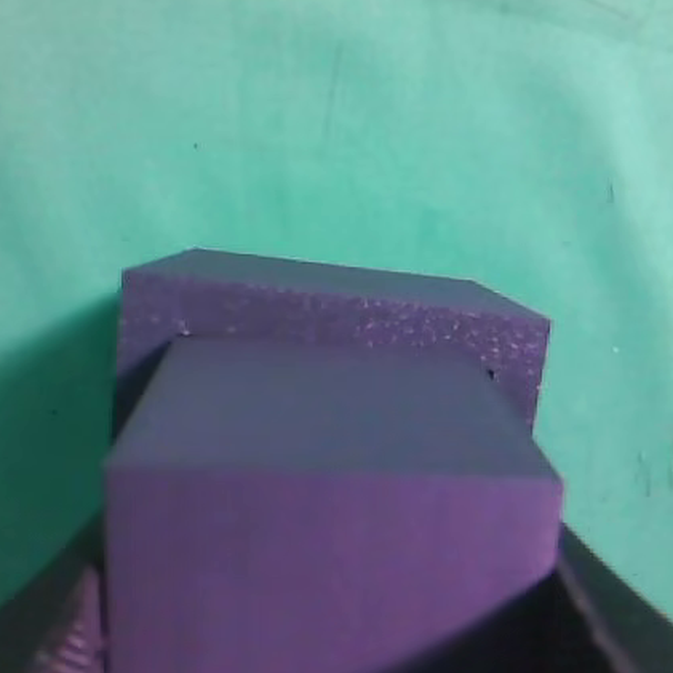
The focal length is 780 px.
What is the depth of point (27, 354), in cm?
23.3
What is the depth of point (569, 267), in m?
0.23
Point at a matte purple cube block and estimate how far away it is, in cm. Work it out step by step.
Location: (326, 509)
Opposite edges: (107, 546), (556, 538)
Size in the image = √((556 − 107)² + (546 − 538)²) = 449 px
Actual size ≈ 5.4 cm
Depth = focal length × actual size / size in the image = 780 × 5.4 / 449 = 9.4 cm
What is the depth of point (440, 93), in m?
0.22
